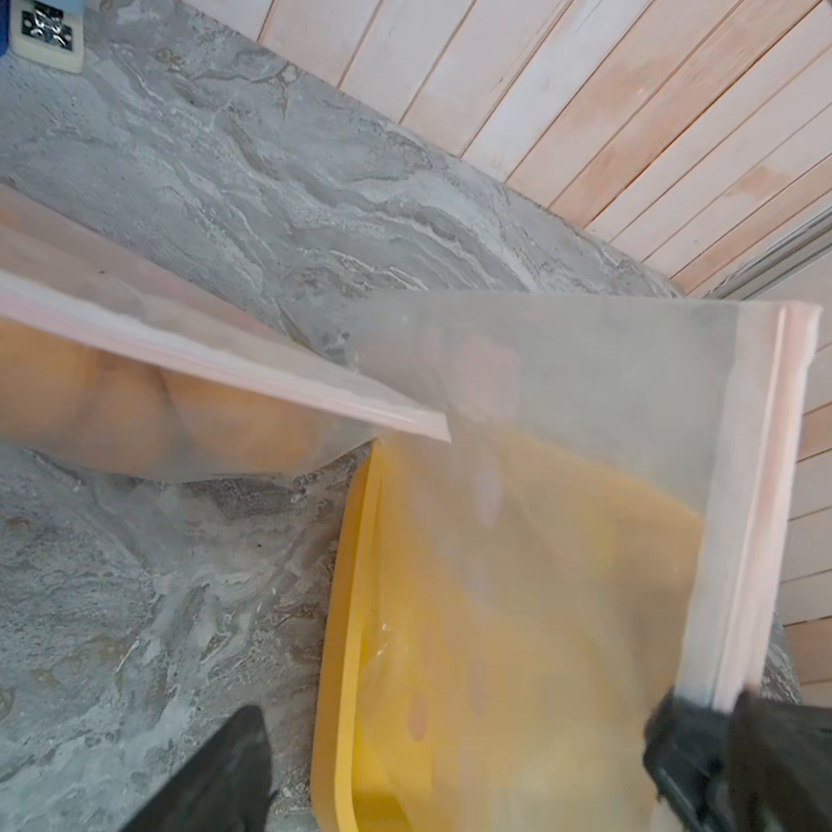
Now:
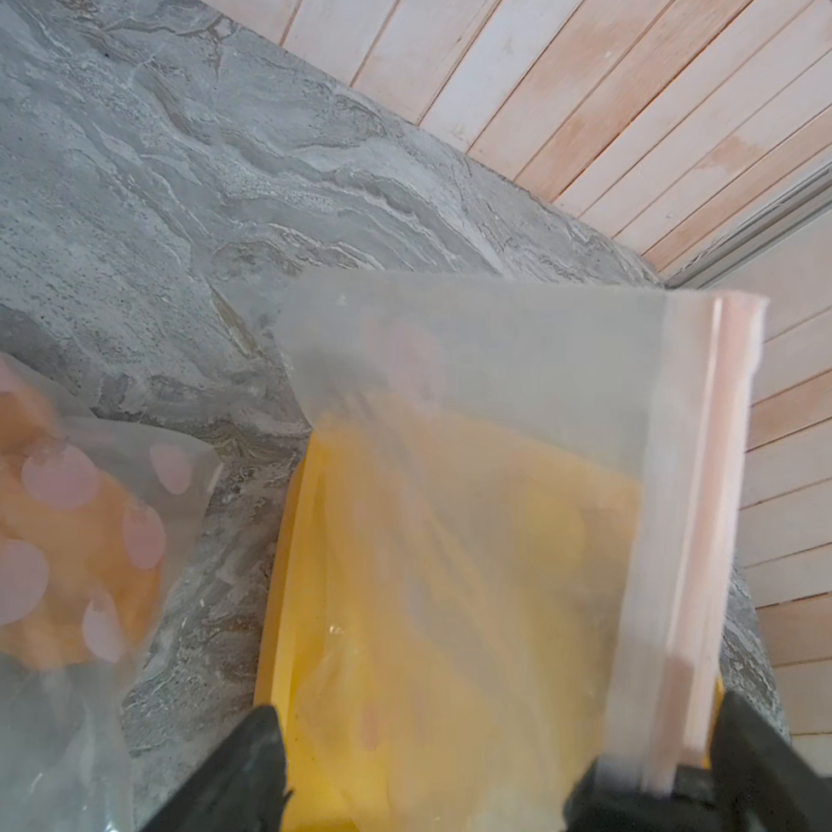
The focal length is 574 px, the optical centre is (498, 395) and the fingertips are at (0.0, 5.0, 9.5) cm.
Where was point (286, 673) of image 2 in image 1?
[355, 654]
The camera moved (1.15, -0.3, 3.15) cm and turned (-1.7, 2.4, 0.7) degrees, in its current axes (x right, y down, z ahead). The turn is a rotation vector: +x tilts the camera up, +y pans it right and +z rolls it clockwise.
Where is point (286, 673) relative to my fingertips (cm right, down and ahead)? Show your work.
In image 1: (355, 654)
Lens distortion: small
With the camera's turn undone = (355, 654) rotated by (1.7, -2.4, -0.7) degrees = (334, 638)
Disparity in x = 334 - 286 = 48 px
Pixels from centre = 334 - 498 = -164 px
Depth = (focal length · move right - pixels from centre · move ahead) / disparity = (574 · 1.15 - (-164) · 3.15) / 48 = (660.1 - (-516.6)) / 48 = 1176.7 / 48 = 24.5 cm
Right of the camera ≈ -9.1 cm
Down from the camera ≈ 11.1 cm
From the fingertips = (right, down, depth) - fingertips = (-9.1, 11.1, 24.5) - (0.0, 5.0, 9.5) = (-9.1, 6.1, 15.0) cm
Between the fingers? no
